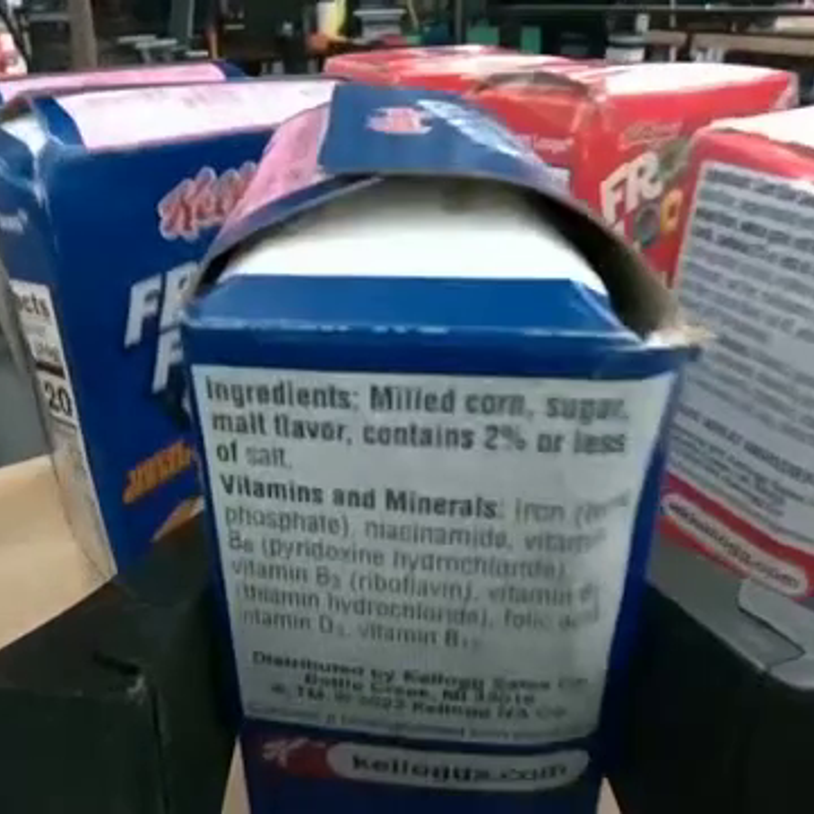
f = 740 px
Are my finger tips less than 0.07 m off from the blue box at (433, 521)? yes
